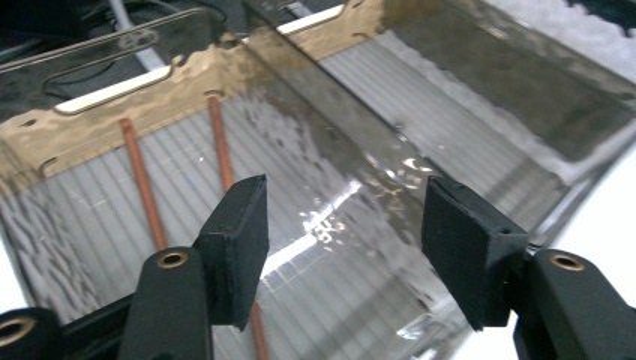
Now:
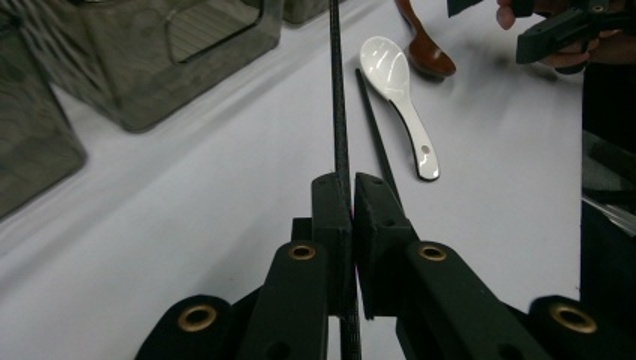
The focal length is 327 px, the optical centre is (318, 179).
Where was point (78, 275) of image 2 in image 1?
out of view
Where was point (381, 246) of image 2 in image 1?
on the gripper
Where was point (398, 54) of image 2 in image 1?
out of view
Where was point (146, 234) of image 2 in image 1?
out of view
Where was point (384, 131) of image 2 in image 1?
out of view
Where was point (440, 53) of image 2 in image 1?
out of view
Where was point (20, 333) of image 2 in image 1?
out of view
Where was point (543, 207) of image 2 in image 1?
out of view
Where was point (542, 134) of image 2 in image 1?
out of view
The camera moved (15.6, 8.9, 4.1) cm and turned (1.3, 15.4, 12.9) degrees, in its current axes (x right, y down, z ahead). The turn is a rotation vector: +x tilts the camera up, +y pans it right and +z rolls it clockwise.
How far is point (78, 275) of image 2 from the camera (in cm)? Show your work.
Match in image 1: out of view, so can't triangulate
Depth ≈ 14.2 cm
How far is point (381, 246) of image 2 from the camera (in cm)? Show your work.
Match in image 1: it moves with the camera, so can't triangulate
Depth ≈ 7.7 cm
